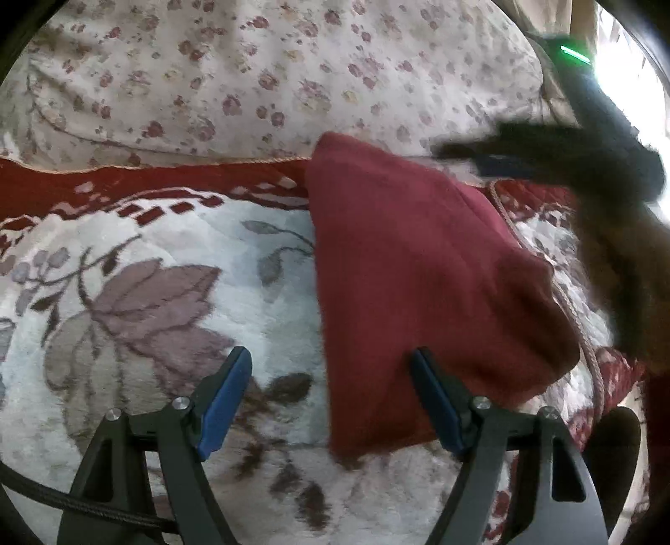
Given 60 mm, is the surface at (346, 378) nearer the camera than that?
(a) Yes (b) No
(b) No
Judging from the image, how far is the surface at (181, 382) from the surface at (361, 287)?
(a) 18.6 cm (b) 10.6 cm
(b) 10.6 cm
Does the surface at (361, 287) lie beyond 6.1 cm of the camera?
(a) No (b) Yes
(b) Yes
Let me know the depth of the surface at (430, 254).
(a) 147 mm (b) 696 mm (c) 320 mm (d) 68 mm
(a) 147 mm
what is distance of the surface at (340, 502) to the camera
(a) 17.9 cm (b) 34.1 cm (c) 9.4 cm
(c) 9.4 cm
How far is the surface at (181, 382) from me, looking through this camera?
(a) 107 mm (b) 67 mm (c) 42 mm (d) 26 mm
(a) 107 mm
